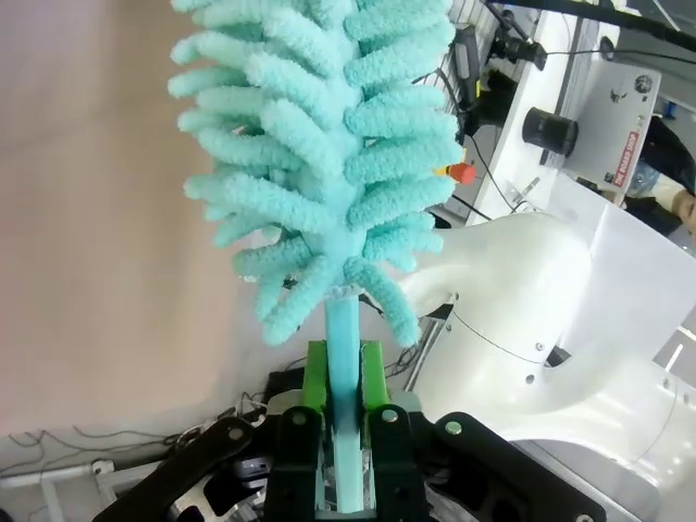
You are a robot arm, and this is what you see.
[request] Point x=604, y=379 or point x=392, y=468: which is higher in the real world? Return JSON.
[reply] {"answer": "point x=604, y=379"}
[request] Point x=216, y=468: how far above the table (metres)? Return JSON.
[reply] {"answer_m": 0.253}
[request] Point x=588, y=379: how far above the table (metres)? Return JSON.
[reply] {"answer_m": 0.314}
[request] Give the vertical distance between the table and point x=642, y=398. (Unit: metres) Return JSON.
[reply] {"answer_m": 0.376}
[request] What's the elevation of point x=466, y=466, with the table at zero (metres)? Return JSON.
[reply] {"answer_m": 0.292}
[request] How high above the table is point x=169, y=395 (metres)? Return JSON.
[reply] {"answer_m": 0.000}
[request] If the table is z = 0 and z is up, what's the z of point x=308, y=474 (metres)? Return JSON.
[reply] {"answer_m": 0.269}
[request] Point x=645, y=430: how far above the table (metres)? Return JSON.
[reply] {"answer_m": 0.401}
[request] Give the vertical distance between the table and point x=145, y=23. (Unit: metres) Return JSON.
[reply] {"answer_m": 0.000}
